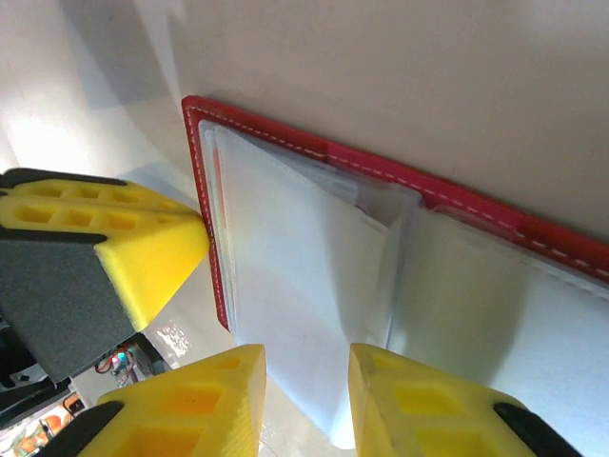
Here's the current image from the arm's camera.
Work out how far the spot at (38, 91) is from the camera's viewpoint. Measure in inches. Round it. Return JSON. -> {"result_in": 10}
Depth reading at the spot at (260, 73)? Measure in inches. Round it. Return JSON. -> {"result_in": 4}
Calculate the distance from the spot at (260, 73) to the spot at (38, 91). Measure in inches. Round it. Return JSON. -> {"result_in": 10}
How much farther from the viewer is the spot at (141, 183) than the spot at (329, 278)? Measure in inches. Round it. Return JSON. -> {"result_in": 4}
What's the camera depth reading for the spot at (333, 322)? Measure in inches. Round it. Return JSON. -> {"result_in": 4}
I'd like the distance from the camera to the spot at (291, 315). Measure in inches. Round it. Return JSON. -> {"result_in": 4}
